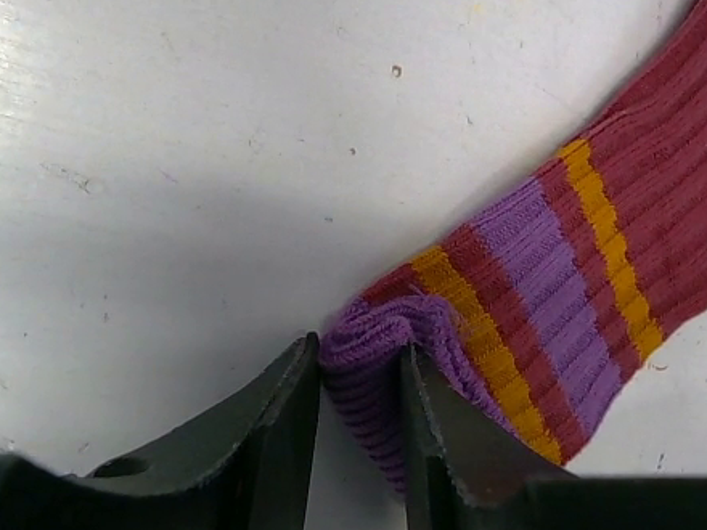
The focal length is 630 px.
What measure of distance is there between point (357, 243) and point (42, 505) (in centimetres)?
11.9

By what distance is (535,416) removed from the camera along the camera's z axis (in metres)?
0.171

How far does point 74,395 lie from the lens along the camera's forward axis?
13.1 centimetres

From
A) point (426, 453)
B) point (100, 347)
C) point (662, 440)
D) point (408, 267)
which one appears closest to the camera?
point (426, 453)

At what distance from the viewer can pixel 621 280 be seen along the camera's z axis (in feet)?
0.600

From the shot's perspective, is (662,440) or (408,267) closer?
(408,267)

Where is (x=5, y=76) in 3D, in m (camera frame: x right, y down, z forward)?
(-0.064, -0.035, 0.118)

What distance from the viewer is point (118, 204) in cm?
13.0

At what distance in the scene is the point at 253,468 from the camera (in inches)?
3.22

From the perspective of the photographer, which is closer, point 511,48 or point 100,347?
point 100,347

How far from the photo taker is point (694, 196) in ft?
0.634

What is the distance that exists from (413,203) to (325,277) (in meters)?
0.030

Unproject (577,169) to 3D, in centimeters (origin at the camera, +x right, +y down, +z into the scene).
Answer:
(6.3, -2.7, 17.3)

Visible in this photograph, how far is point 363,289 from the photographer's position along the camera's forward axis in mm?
157

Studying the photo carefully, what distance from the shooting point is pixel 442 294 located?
0.157 meters

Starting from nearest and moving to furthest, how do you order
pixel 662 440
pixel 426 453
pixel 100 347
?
pixel 426 453 < pixel 100 347 < pixel 662 440

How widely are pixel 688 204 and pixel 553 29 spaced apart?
0.231 ft

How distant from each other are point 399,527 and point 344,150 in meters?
0.104

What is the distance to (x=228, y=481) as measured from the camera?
0.071 m

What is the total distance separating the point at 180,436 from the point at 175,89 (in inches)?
2.95

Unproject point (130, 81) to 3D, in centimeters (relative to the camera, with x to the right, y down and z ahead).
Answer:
(-4.4, -3.7, 12.8)

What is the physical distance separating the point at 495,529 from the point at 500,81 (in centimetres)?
14.5

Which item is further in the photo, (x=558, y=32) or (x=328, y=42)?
(x=558, y=32)
